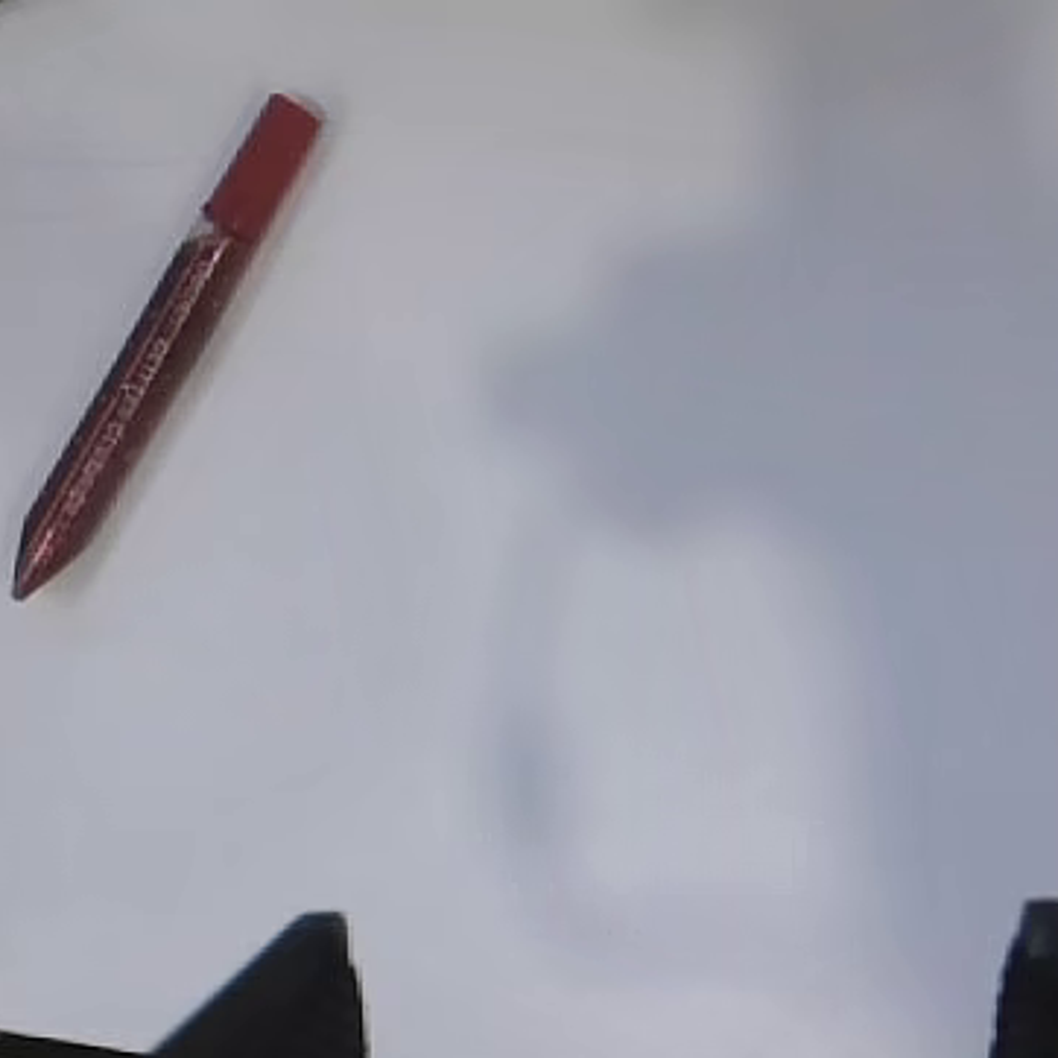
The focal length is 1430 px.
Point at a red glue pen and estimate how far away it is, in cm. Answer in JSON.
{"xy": [156, 352], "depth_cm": 32.8}
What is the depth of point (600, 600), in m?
0.33
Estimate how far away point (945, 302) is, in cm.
32.5
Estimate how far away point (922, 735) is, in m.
0.33
